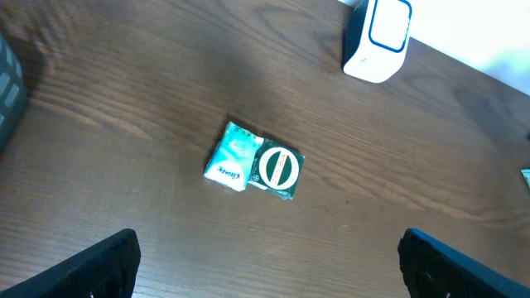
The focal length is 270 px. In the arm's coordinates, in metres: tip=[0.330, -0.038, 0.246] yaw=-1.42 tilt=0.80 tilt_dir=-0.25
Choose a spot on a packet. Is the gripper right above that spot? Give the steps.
Packet: at (228, 168)
Going straight down, the gripper lands at: (188, 229)
Offset right in the picture: about 0.038 m
Offset up in the picture: about 0.071 m
Picture right, in the arm's axes = (cos(yaw), sin(yaw)) = (cos(-1.42), sin(-1.42)) = (0.150, -0.989)
Picture up, in the arm's axes = (-sin(yaw), cos(yaw)) = (0.989, 0.150)
Move = offset right * picture right + offset up * picture up = 0.038 * (0.150, -0.989) + 0.071 * (0.989, 0.150) = (0.076, -0.027) m
New position = tip + move = (0.330, -0.038) + (0.076, -0.027) = (0.406, -0.065) m
Distance to move = sqrt(0.076^2 + (-0.027)^2) = 0.081 m
Lined up (within 0.02 m)? 0.081 >= 0.02, so no
